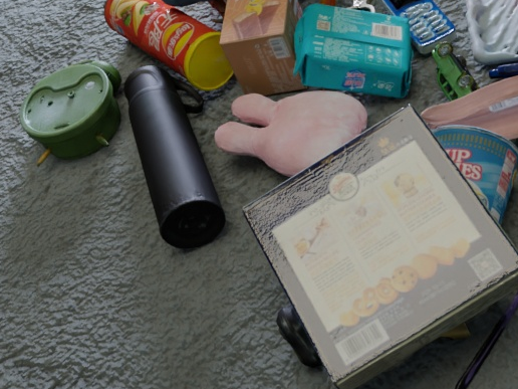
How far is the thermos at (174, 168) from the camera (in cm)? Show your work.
Edges: (137, 68), (200, 246)
Actual span parallel to the image plane ≈ 20.9 cm
Span in the image = √((200 - 137)² + (246 - 68)²) = 189 px
Focal length ≈ 920 px
Depth = focal length · actual span / span in the image = 920 · 20.9 / 189 = 101.7 cm
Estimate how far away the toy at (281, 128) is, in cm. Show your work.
Edges: (214, 134), (367, 126)
Actual span parallel to the image plane ≈ 16.4 cm
Span in the image = √((367 - 214)² + (134 - 126)²) = 153 px
Depth = focal length · actual span / span in the image = 920 · 16.4 / 153 = 98.6 cm
